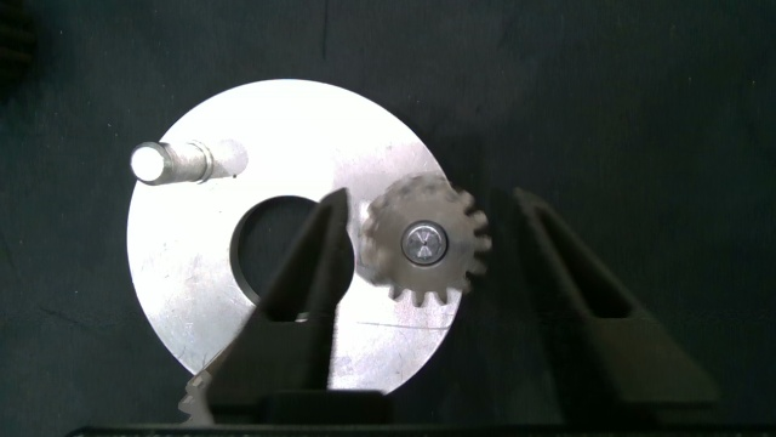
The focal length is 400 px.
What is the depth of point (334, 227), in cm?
10.7
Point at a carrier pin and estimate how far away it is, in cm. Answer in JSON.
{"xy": [424, 242], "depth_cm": 11.4}
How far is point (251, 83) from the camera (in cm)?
15.6
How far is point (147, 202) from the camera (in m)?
0.159
